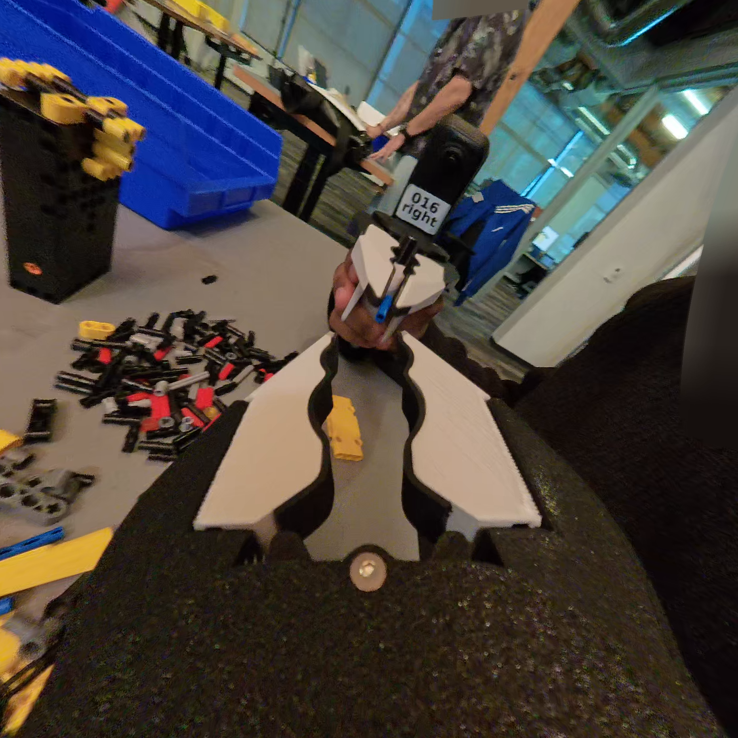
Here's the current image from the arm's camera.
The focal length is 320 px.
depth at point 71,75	0.246 m
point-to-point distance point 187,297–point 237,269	0.083 m
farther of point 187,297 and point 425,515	point 187,297
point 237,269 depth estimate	0.334 m
